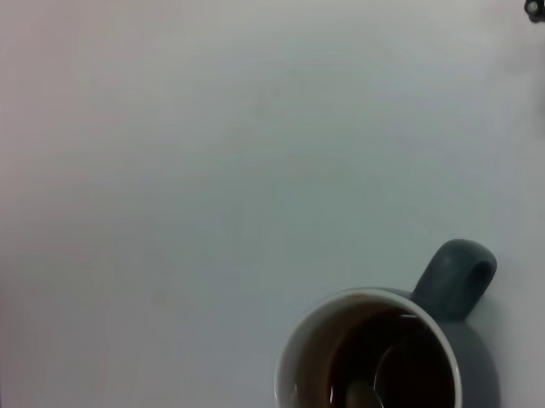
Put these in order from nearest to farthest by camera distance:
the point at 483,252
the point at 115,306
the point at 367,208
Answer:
the point at 483,252
the point at 367,208
the point at 115,306

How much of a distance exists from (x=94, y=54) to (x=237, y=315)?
0.808 feet

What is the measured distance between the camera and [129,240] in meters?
0.425

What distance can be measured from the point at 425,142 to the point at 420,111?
20 mm

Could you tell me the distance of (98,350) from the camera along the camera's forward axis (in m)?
0.412

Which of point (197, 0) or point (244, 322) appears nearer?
point (244, 322)

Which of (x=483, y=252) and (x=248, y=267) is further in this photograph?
(x=248, y=267)

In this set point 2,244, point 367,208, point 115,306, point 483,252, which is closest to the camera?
point 483,252

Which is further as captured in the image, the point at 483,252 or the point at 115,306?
the point at 115,306

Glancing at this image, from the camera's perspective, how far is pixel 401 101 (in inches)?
14.50

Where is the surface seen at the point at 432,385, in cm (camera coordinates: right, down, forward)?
(8.0, 9.1, 31.0)

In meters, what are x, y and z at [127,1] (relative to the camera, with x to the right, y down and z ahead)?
(-0.112, -0.157, 0.489)

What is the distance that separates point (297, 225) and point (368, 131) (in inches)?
2.77

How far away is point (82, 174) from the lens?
0.460 metres

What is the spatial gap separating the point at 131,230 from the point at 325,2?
200mm

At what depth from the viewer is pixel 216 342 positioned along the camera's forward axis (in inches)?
14.84

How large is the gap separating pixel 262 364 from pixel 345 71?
187 millimetres

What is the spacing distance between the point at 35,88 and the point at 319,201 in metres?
0.272

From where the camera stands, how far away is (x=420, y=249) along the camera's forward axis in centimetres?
33.9

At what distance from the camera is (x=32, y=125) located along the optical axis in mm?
496

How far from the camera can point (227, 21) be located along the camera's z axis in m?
0.441

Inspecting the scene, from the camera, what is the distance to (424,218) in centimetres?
34.3

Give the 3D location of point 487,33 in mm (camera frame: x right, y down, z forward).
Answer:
(122, -97, 357)
